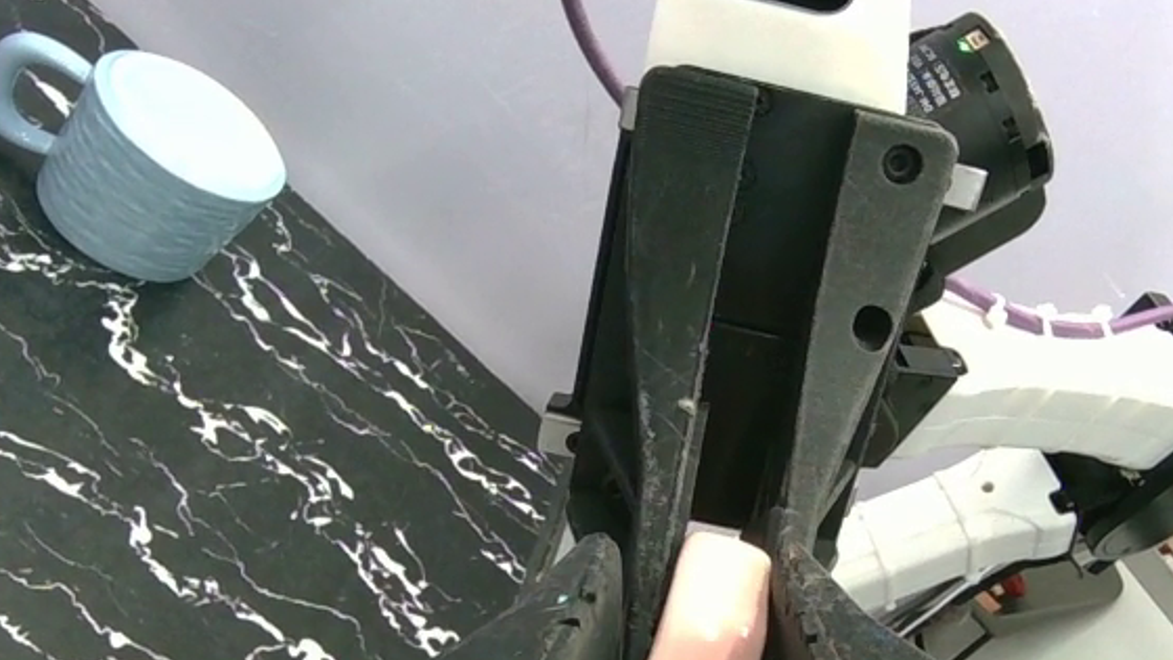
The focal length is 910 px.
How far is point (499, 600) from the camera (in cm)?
59.2
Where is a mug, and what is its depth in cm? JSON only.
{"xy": [164, 166], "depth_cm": 45.2}
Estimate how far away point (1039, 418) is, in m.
0.404
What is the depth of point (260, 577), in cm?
46.0
